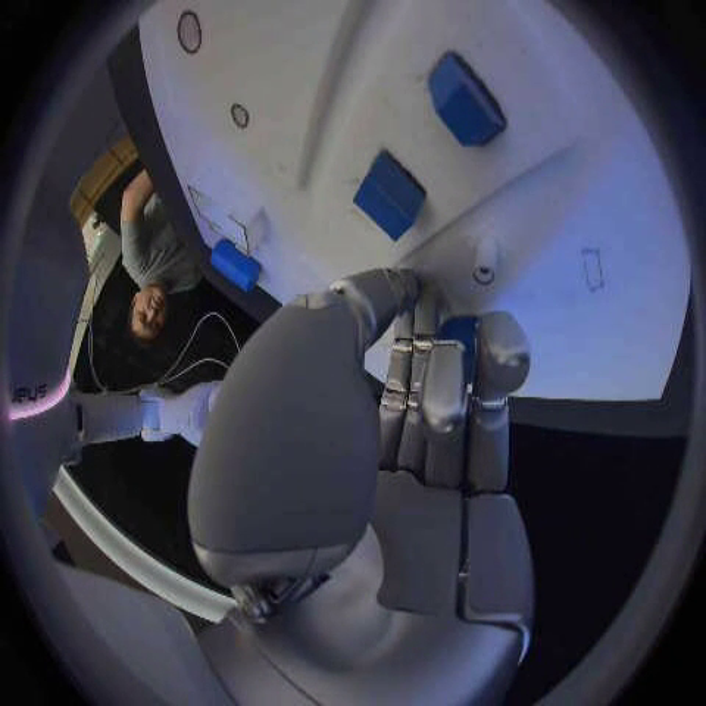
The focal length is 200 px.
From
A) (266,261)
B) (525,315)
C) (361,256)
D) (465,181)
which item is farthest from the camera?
(266,261)

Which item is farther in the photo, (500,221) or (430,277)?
(430,277)

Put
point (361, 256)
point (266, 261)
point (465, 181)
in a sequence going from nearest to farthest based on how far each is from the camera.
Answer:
point (465, 181), point (361, 256), point (266, 261)

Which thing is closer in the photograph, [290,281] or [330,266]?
[330,266]

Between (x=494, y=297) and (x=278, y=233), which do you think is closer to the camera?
(x=494, y=297)

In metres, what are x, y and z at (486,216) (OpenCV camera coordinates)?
(0.052, -0.044, 0.063)

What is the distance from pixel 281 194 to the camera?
10.7 cm

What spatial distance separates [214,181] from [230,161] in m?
0.033

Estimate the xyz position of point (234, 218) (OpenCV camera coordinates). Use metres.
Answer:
(-0.097, -0.086, 0.128)

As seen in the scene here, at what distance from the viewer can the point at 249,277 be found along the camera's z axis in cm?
20.5

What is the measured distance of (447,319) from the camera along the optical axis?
5.05 inches

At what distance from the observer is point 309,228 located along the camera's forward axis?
0.122 metres

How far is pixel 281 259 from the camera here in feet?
0.579

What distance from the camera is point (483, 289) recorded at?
92mm

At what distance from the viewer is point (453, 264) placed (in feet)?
0.299

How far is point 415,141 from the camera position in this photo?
0.166 ft

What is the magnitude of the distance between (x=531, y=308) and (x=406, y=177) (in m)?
0.083

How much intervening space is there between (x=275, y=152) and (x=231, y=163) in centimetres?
4.3

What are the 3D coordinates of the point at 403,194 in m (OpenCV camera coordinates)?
(0.017, -0.044, 0.060)

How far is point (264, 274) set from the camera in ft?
0.748

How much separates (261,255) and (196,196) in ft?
0.275
